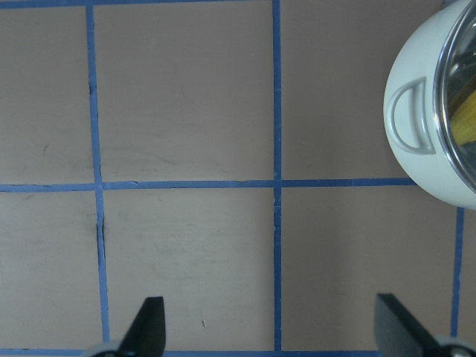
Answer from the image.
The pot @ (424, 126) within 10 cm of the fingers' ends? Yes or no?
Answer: no
